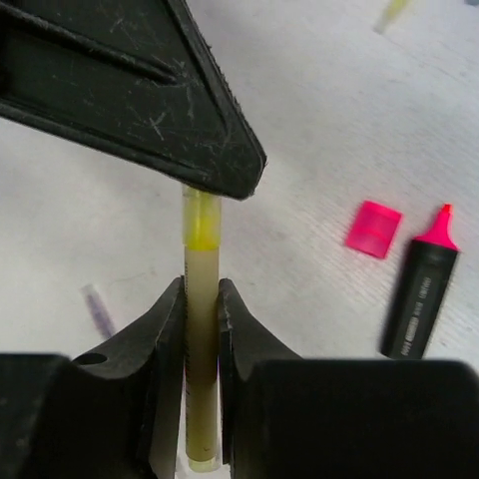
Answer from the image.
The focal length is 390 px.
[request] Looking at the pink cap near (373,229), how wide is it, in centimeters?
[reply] 2.6
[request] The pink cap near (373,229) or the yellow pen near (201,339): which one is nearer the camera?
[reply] yellow pen
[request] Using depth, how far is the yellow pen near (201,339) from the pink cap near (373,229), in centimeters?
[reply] 15.8
